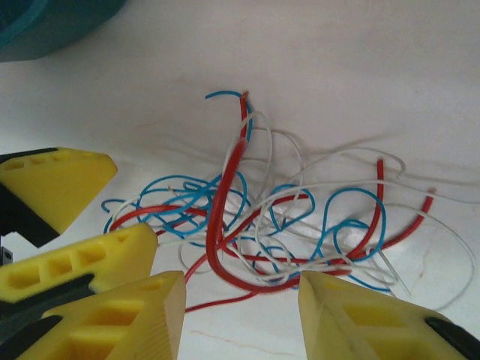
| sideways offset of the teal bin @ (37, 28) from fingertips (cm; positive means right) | -9.8 |
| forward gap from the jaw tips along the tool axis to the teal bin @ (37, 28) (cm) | 8.7 |
